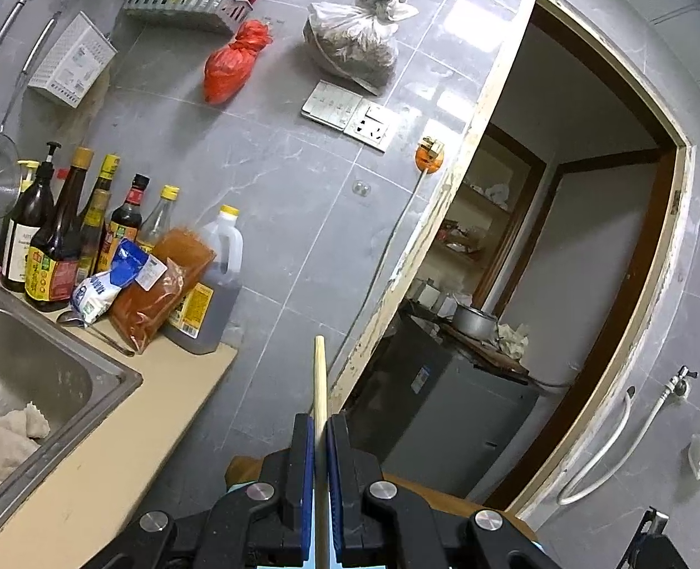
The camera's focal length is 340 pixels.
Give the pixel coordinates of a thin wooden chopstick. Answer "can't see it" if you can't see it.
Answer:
(320, 372)
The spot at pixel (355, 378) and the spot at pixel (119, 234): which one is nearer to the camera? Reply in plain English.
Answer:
Comparing the spot at pixel (355, 378) and the spot at pixel (119, 234), the smaller distance from the camera belongs to the spot at pixel (119, 234).
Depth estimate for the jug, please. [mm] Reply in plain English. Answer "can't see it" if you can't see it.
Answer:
From the viewpoint of this photo, the jug is 524 millimetres away.
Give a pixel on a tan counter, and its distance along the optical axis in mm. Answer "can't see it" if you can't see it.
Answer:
(102, 484), 214 millimetres
